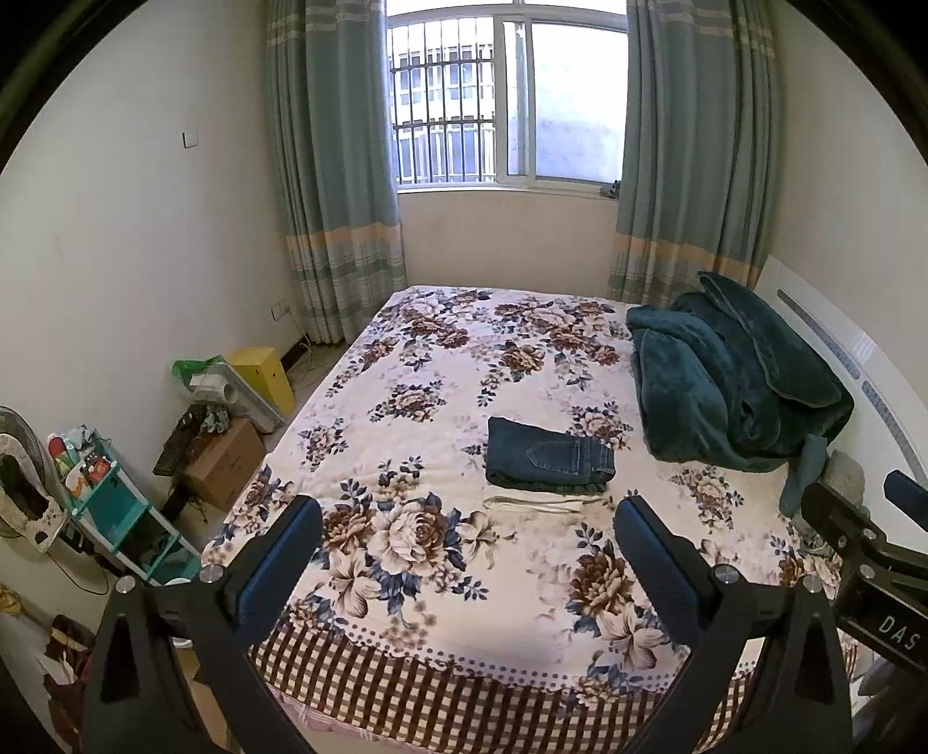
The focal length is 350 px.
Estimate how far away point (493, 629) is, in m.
0.548
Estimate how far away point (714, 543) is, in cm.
63.5
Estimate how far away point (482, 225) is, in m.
1.661
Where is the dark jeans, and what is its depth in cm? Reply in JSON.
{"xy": [548, 460], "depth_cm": 76.4}
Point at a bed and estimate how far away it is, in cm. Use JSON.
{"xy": [440, 377], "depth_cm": 112.7}
